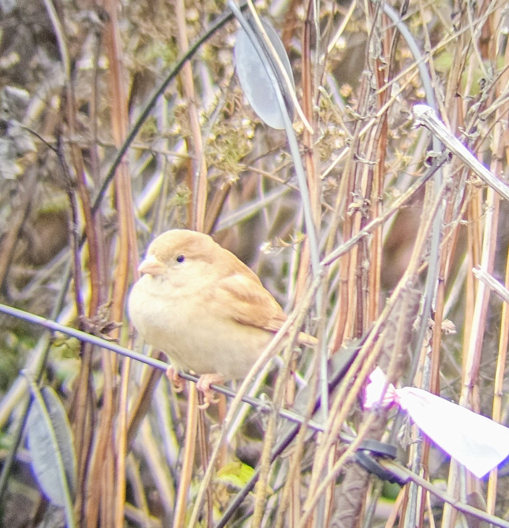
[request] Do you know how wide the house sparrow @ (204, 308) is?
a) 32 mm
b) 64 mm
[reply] b
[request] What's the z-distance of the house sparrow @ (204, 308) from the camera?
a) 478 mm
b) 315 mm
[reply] a
